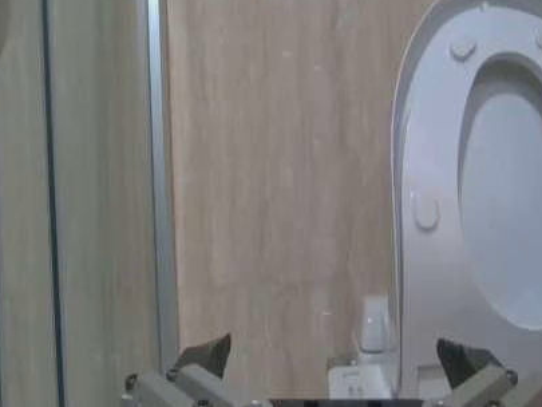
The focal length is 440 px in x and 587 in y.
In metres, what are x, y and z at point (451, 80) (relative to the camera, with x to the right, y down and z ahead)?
(0.267, -0.137, 0.623)

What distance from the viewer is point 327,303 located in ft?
2.941

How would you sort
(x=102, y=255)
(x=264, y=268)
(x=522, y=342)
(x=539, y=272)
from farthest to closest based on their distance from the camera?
(x=264, y=268) > (x=102, y=255) > (x=539, y=272) > (x=522, y=342)

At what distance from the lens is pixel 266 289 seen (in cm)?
90.2

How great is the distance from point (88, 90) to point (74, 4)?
0.088 metres

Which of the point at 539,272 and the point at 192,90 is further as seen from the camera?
the point at 192,90

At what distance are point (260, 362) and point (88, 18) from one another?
556 millimetres

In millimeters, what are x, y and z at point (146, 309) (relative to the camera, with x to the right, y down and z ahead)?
(-236, 152, 849)

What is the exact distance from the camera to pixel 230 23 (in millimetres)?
931

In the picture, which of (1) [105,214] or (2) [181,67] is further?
(2) [181,67]

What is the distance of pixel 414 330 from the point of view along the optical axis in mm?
546

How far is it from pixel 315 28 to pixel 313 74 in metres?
0.073

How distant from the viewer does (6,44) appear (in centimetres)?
51.3

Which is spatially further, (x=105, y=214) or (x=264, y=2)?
(x=264, y=2)

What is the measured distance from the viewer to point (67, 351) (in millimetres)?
549

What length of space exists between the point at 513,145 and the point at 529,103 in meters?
0.057

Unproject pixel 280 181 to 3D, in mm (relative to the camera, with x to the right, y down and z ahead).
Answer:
(18, -34, 914)

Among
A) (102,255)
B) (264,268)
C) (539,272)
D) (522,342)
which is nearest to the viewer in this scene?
(522,342)

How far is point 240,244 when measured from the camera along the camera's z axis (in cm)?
91.1

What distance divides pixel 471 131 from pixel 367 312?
0.289 metres

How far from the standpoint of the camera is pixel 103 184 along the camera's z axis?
2.384ft

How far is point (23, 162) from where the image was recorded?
504 millimetres

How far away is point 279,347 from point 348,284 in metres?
0.174
